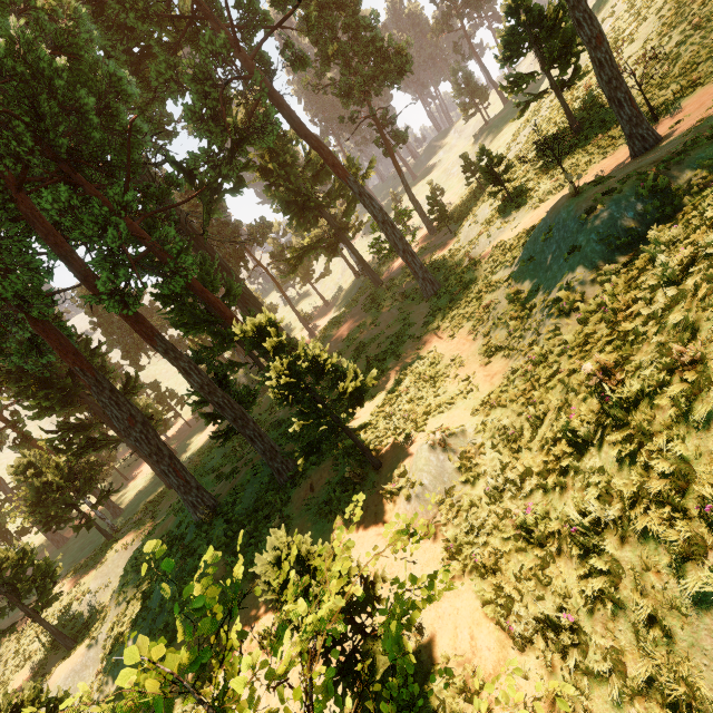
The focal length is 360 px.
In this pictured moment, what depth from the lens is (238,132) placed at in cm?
1859

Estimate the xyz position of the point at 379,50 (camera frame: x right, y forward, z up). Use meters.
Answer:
(1.78, 27.78, 23.83)

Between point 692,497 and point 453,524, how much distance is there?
502 centimetres

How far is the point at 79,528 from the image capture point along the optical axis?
24.1 metres

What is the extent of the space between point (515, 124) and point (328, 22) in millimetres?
21399

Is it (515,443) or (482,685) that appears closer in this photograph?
(482,685)

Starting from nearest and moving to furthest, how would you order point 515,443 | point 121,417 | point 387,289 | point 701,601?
point 701,601, point 515,443, point 121,417, point 387,289

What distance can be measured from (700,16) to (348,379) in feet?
76.4

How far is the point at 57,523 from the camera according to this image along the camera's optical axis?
83.0 feet

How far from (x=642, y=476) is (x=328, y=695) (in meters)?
4.45

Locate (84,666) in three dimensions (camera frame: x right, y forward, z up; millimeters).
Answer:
(-12183, 15945, -13877)

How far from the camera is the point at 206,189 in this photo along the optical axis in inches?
800

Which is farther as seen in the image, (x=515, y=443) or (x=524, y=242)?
(x=524, y=242)

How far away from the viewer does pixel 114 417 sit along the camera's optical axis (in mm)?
17125

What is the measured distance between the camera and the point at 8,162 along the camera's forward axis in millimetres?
10531

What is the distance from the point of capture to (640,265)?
7652 millimetres

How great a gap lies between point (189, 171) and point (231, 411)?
15.2 meters

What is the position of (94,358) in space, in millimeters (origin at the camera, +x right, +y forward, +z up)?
(-21032, 28578, -134)

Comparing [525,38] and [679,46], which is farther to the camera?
[525,38]

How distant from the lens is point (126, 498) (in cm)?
4066

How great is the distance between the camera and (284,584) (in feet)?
18.6

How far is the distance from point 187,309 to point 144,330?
20.8 ft

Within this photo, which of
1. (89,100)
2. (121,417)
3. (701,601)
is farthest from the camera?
(121,417)
